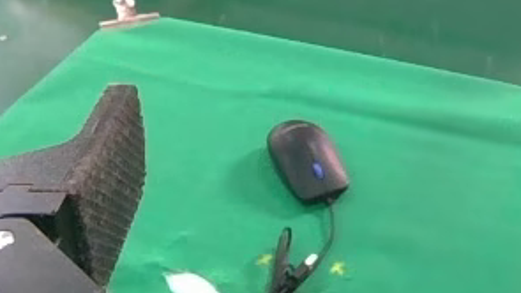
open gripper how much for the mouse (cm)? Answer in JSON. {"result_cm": 6.3}
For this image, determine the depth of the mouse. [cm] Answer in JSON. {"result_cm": 75.7}
